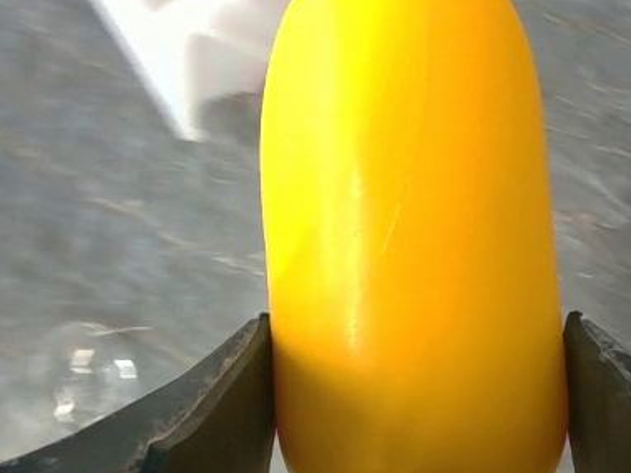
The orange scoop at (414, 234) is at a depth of 11.7 centimetres.
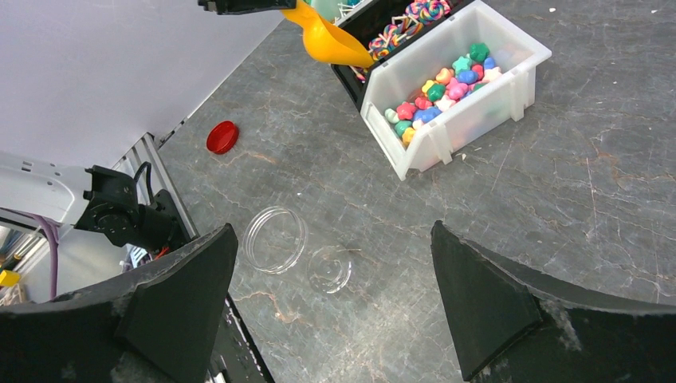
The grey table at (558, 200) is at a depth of 33.0 centimetres.
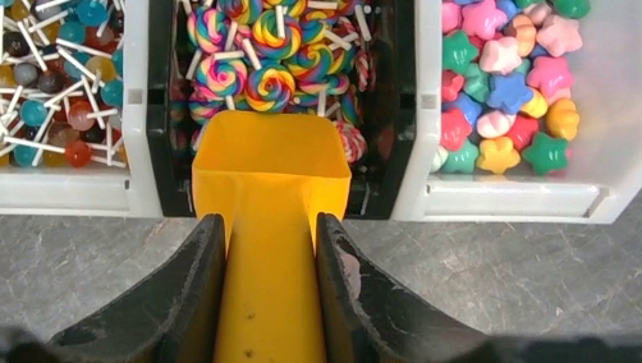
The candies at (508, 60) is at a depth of 30.4 centimetres.
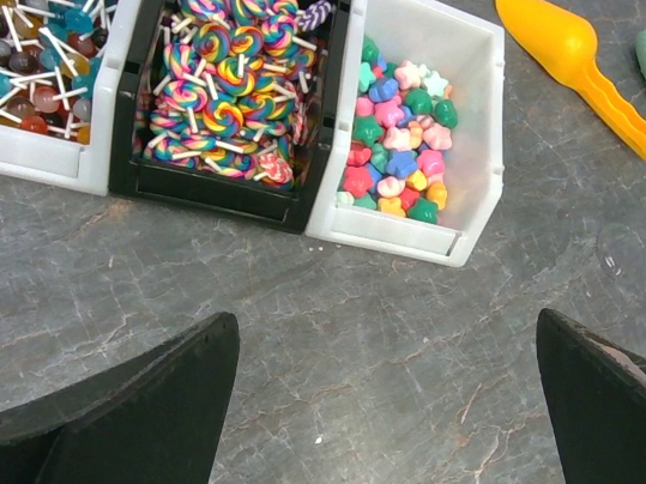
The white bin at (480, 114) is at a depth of 37.5 centimetres.
